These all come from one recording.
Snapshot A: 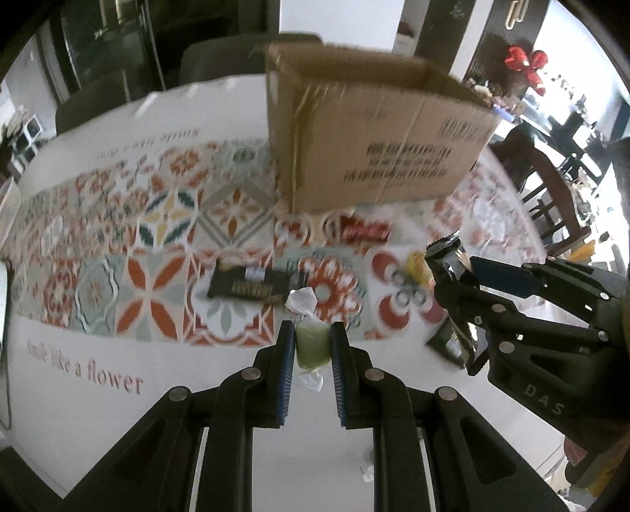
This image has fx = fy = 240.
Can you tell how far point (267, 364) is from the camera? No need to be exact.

4 inches.

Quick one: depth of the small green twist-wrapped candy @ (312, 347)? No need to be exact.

5 inches.

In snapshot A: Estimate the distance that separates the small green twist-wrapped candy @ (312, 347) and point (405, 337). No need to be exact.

5 inches.

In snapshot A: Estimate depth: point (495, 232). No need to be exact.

11 inches.

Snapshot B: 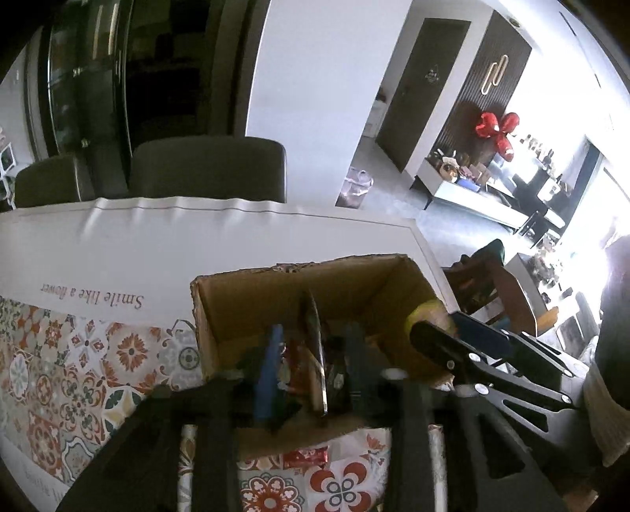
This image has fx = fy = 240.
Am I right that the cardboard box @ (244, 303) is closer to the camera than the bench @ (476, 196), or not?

Yes.

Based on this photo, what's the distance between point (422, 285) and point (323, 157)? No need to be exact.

46 inches.

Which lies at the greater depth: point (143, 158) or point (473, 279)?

Point (473, 279).

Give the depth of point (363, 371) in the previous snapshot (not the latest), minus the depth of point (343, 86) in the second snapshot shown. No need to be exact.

-32 inches.

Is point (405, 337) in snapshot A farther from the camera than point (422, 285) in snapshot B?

No.

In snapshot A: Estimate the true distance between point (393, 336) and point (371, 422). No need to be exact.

6 inches.

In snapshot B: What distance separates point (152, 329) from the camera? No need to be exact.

11 inches.

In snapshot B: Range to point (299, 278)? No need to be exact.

9 inches.

